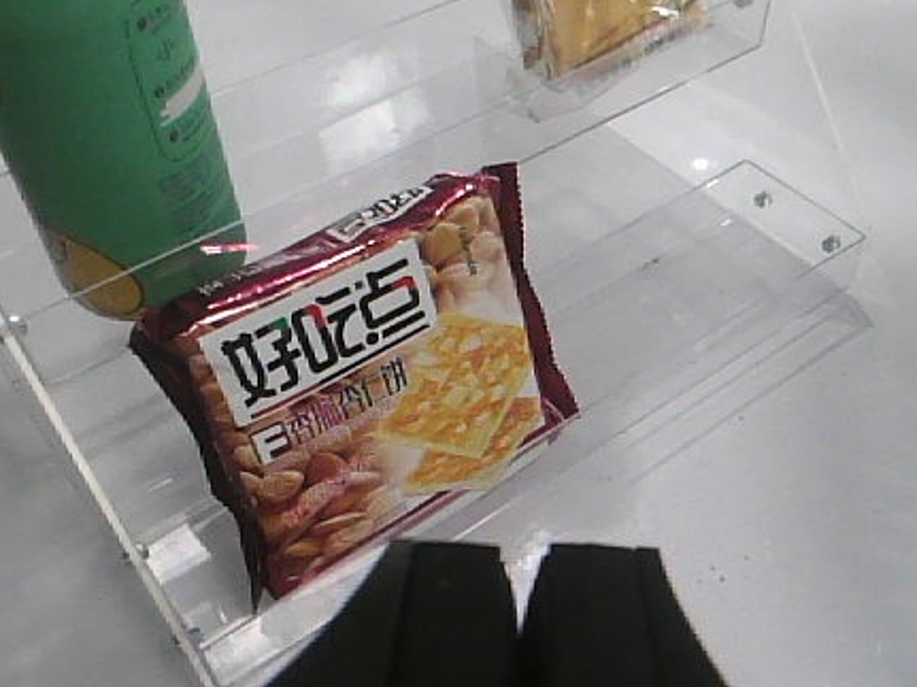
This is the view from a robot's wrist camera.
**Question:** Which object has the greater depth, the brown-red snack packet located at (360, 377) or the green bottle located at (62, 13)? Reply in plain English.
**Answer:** Of the brown-red snack packet located at (360, 377) and the green bottle located at (62, 13), the one farther from the camera is the brown-red snack packet.

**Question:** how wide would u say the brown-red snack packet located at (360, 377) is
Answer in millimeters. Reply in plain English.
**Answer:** The breadth of the brown-red snack packet located at (360, 377) is about 136mm.

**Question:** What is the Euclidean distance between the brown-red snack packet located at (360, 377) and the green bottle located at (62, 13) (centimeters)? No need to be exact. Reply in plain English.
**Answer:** A string stretched from the brown-red snack packet located at (360, 377) to the green bottle located at (62, 13) would measure 14cm.

